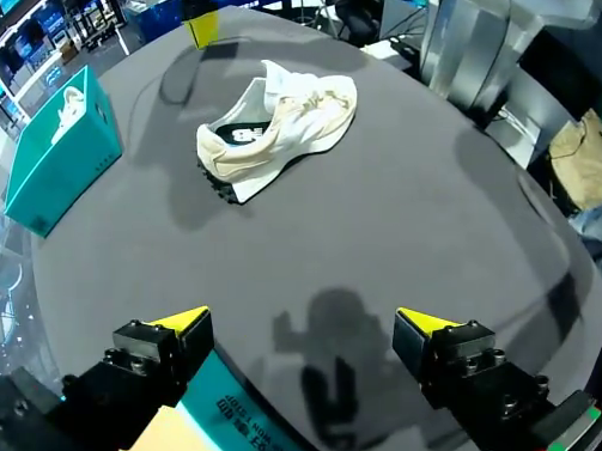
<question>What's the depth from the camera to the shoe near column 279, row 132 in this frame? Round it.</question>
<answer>Roughly 12 inches</answer>
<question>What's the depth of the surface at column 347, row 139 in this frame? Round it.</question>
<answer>Roughly 16 inches</answer>
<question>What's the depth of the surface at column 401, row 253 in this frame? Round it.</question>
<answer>Roughly 13 inches</answer>
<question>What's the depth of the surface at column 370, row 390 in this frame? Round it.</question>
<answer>Roughly 10 inches</answer>
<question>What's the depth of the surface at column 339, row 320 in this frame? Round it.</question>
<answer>Roughly 12 inches</answer>
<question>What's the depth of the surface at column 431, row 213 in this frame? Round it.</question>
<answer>Roughly 13 inches</answer>
